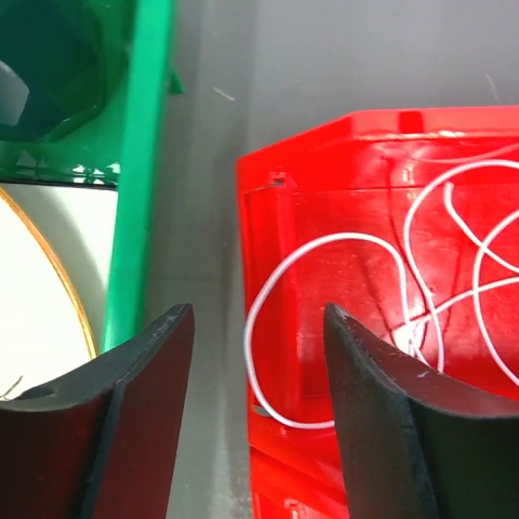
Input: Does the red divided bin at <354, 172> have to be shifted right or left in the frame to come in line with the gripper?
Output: left
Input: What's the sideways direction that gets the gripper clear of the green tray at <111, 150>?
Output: right
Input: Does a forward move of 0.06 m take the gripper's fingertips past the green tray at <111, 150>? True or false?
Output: false
